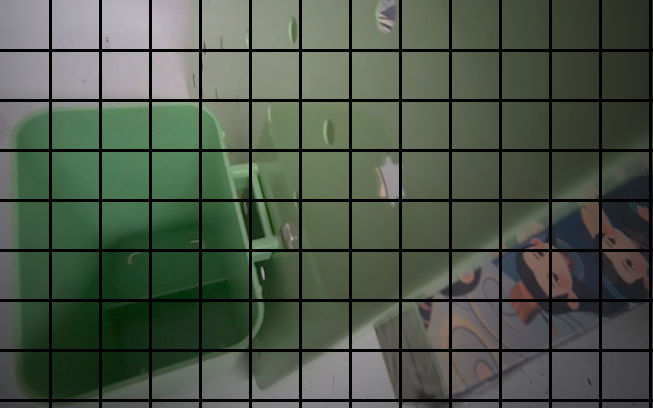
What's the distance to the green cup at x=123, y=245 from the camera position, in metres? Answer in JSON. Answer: {"estimate_m": 0.215}
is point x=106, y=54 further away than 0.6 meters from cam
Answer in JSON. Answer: {"estimate": false}
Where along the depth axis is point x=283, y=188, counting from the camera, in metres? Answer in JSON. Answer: {"estimate_m": 0.121}
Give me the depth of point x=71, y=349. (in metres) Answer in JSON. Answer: {"estimate_m": 0.133}
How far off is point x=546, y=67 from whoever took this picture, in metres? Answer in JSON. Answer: {"estimate_m": 0.036}
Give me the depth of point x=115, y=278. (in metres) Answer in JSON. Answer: {"estimate_m": 0.208}
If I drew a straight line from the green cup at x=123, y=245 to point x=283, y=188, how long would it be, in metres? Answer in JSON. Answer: {"estimate_m": 0.136}
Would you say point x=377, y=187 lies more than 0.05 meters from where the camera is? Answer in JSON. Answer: {"estimate": true}
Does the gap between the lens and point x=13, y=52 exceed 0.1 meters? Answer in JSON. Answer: {"estimate": true}
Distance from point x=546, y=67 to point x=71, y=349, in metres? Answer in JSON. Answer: {"estimate_m": 0.155}
